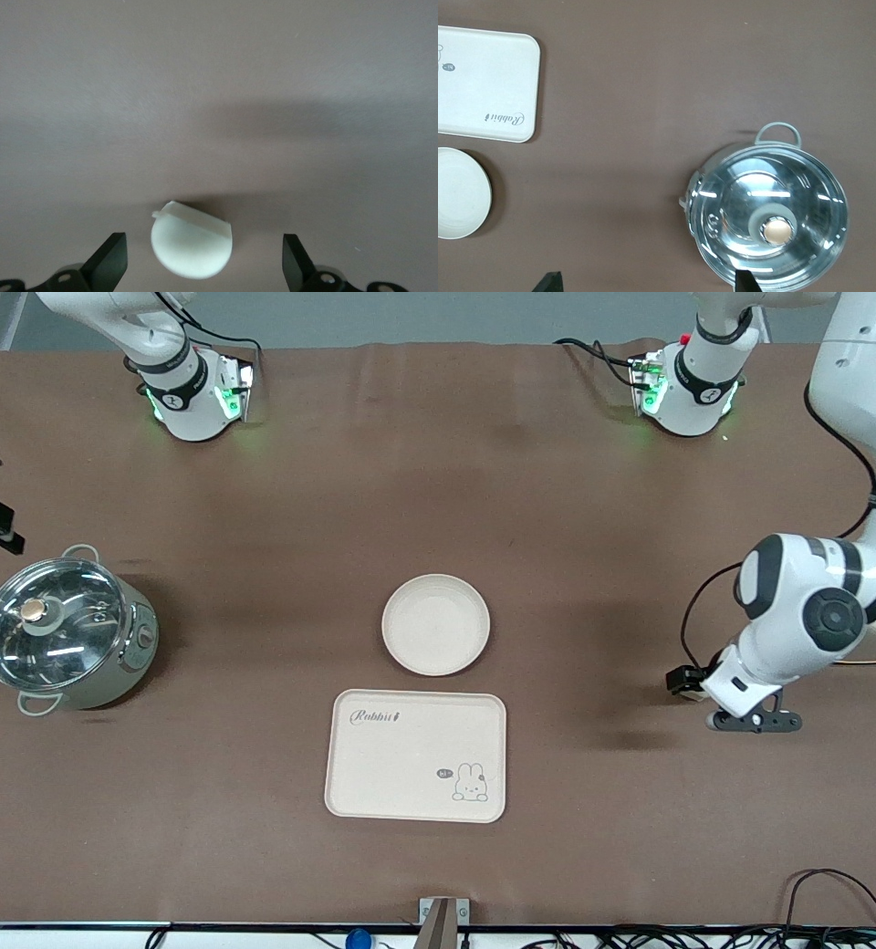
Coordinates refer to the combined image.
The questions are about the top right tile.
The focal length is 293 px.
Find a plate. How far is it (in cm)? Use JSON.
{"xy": [451, 193], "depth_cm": 63.7}
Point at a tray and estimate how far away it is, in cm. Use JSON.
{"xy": [478, 86], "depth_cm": 61.3}
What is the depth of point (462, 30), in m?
0.605
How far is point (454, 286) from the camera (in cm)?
66.8
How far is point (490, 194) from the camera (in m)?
0.620
